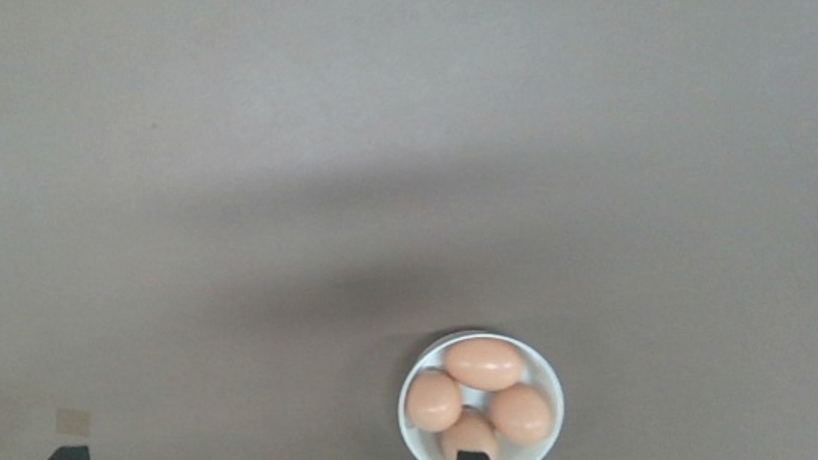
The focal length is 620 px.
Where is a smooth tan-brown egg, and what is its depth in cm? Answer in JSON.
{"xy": [484, 364], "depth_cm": 45.3}
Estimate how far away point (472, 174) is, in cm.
47.2
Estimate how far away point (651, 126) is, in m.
0.459
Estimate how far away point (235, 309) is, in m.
0.501
